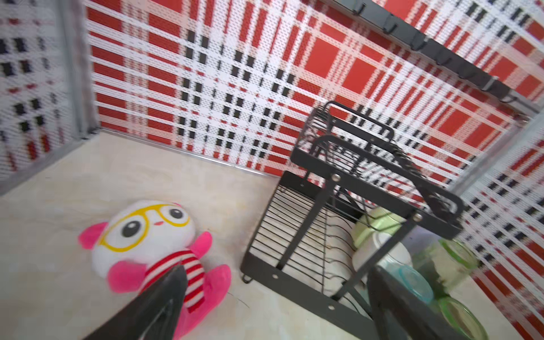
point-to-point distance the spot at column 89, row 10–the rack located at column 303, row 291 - 65.5 centimetres
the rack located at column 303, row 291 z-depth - 30.1 centimetres
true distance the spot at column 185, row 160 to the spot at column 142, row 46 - 26.1 centimetres
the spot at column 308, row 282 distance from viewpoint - 36.3 centimetres
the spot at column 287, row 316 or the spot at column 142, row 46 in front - the spot at column 287, row 316
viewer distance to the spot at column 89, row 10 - 39.3 centimetres
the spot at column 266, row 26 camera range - 43.6 centimetres
